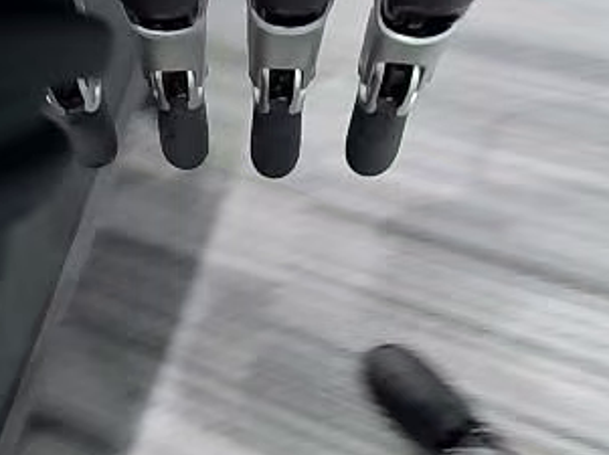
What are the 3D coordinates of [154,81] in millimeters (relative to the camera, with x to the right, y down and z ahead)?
(-37, -36, 161)

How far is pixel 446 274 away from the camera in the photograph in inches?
23.92

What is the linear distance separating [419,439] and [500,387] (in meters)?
0.084

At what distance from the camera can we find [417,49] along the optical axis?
0.138 metres

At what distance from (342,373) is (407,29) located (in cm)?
49.4

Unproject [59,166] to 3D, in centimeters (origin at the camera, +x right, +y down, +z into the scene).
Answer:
(-3.0, -0.7, 7.7)

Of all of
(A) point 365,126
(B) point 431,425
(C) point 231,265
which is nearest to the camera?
(A) point 365,126

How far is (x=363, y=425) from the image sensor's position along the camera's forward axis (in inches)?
22.63

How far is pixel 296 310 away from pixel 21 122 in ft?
1.820

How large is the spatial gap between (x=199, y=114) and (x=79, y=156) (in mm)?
34

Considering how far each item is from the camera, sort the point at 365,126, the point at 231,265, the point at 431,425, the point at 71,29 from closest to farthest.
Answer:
the point at 71,29 → the point at 365,126 → the point at 431,425 → the point at 231,265

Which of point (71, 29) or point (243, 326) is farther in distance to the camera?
point (243, 326)

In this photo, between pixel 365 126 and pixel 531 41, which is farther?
pixel 531 41

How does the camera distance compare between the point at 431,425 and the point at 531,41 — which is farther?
the point at 531,41

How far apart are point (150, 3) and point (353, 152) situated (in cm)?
7.1

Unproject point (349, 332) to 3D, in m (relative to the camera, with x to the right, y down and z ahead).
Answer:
(0.042, 0.099, 0.602)

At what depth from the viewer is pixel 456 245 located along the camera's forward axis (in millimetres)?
614

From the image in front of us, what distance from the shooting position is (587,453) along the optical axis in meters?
0.551

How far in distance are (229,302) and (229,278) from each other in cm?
2.5

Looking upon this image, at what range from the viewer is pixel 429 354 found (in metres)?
0.588

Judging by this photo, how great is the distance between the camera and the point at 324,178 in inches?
25.61

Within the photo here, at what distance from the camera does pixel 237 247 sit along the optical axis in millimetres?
641

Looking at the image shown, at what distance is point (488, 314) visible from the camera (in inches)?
23.32
